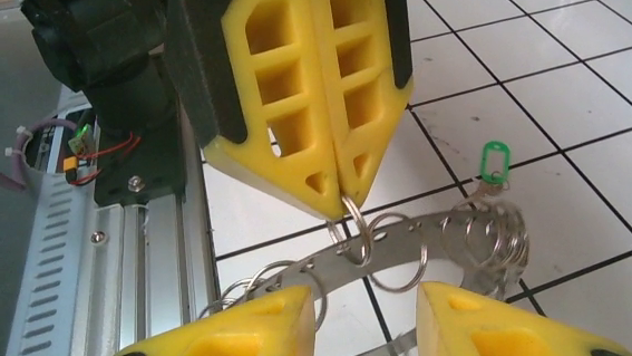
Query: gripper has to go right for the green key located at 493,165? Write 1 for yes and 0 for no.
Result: 1
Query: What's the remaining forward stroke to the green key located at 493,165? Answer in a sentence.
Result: The gripper's remaining advance to be level with the green key located at 493,165 is 25.8 centimetres.
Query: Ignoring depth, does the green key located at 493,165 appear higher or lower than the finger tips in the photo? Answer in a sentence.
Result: In the photo, the green key located at 493,165 appears higher than the finger tips.
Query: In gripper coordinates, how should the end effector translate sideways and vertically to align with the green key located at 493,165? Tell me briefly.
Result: Shift 11.4 centimetres right and 11.0 centimetres down.
